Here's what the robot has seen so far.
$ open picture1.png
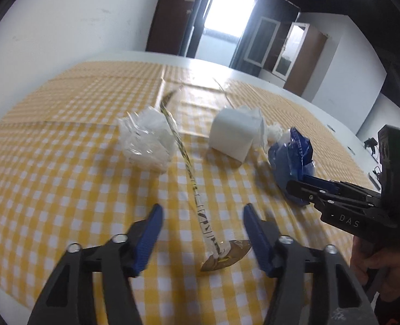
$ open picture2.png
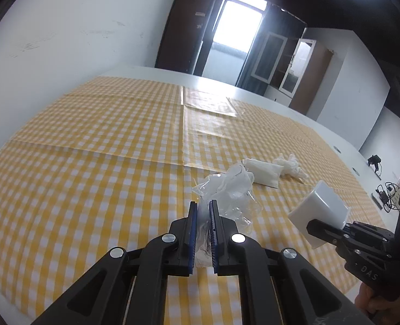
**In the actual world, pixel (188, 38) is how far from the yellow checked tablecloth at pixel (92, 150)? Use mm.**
2231 mm

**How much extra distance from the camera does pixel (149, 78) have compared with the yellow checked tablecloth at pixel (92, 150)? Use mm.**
418 mm

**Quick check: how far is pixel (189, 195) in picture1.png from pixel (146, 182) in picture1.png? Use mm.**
48 mm

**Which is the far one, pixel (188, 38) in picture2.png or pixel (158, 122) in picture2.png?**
pixel (188, 38) in picture2.png

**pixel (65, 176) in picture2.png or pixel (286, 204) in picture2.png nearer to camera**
pixel (65, 176) in picture2.png

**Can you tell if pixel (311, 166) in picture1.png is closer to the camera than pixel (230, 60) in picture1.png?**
yep

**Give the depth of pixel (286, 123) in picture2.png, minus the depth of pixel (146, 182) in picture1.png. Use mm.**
518 mm

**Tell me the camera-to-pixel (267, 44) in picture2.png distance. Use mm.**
2456 mm

